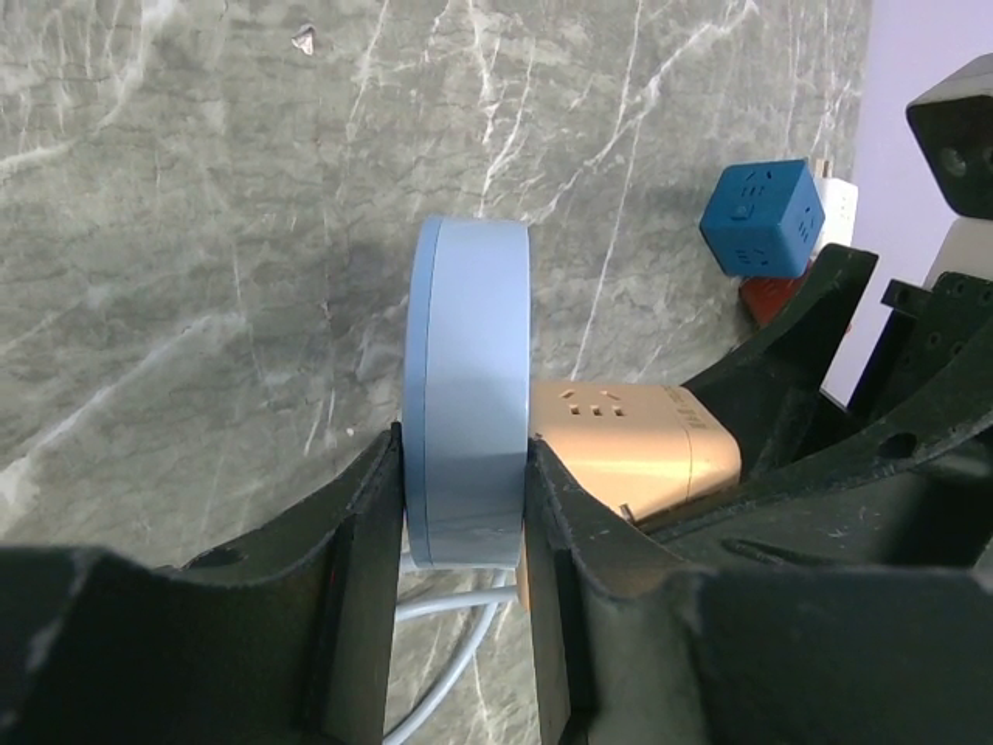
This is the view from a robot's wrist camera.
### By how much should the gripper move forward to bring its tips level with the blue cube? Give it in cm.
26.5 cm

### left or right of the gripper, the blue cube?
right

